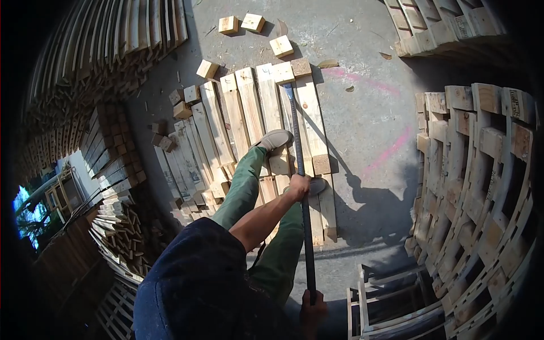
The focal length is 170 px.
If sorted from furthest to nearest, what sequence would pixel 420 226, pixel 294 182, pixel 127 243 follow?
pixel 127 243, pixel 420 226, pixel 294 182

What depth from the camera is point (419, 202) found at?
0.885 m

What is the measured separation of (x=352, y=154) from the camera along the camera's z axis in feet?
3.252

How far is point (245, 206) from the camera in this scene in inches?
22.29

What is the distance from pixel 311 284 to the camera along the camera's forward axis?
428 millimetres

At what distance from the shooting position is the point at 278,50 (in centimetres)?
78.0

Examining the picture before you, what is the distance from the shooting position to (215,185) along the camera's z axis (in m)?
1.156

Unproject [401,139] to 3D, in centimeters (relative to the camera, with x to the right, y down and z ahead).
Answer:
(76.5, -19.8, 88.2)

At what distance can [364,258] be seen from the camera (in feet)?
4.482

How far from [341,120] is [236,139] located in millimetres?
649

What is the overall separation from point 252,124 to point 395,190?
1.059m

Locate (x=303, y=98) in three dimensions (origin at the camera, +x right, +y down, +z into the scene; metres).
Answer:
(0.132, -0.409, 0.921)

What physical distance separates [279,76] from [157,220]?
5.693ft

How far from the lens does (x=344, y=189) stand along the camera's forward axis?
1080 mm

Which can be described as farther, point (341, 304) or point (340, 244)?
point (341, 304)

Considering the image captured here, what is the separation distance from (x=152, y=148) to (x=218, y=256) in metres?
1.528

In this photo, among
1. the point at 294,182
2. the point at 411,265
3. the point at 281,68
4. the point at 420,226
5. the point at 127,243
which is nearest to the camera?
the point at 294,182

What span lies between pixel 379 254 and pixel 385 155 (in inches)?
40.24

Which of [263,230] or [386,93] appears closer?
[263,230]

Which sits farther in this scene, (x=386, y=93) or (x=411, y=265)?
(x=411, y=265)

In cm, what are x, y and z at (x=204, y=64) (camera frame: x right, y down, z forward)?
(-45.6, -64.6, 84.4)

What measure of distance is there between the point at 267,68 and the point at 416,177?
4.012 feet

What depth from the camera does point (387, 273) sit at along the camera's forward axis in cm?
147.8
